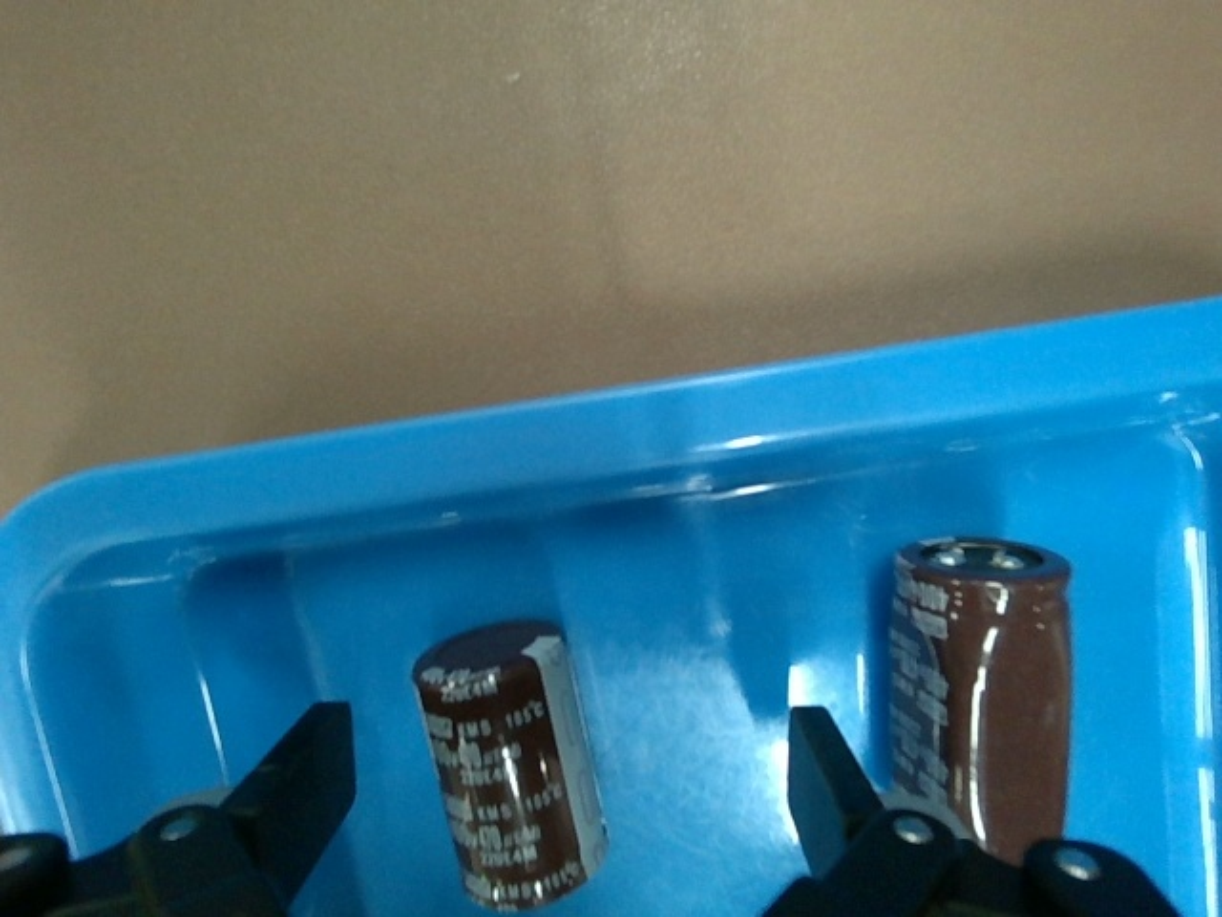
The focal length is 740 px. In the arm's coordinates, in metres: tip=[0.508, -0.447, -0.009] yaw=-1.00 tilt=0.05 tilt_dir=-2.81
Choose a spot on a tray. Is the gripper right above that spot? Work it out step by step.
Tray: at (573, 430)
Where the gripper would land: (570, 746)
Offset right in the picture: about 0.006 m
Offset up in the picture: about 0.074 m
Picture right, in the arm's axes = (cos(yaw), sin(yaw)) = (cos(-1.00), sin(-1.00)) = (0.540, -0.841)
Picture up, in the arm's axes = (-sin(yaw), cos(yaw)) = (0.841, 0.540)
Move = offset right * picture right + offset up * picture up = 0.006 * (0.540, -0.841) + 0.074 * (0.841, 0.540) = (0.065, 0.035) m
New position = tip + move = (0.508, -0.447) + (0.065, 0.035) = (0.573, -0.412) m
Length of the move = sqrt(0.065^2 + 0.035^2) = 0.074 m
Lined up (within 0.02 m)? 0.074 >= 0.02, so no
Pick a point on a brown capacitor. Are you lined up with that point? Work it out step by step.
Brown capacitor: at (501, 765)
Where the gripper would land: (570, 746)
Offset right in the picture: about -0.009 m
Offset up in the picture: about 0.014 m (as if seen from straight overhead; perspective puts the point's pixel below the landing spot)
Picture right, in the arm's axes = (cos(yaw), sin(yaw)) = (cos(-1.00), sin(-1.00)) = (0.540, -0.841)
Picture up, in the arm's axes = (-sin(yaw), cos(yaw)) = (0.841, 0.540)
Move = offset right * picture right + offset up * picture up = -0.009 * (0.540, -0.841) + 0.014 * (0.841, 0.540) = (0.007, 0.015) m
New position = tip + move = (0.508, -0.447) + (0.007, 0.015) = (0.515, -0.432) m
Length of the move = sqrt(0.007^2 + 0.015^2) = 0.017 m
Lined up (within 0.02 m)? 0.017 < 0.02, so yes
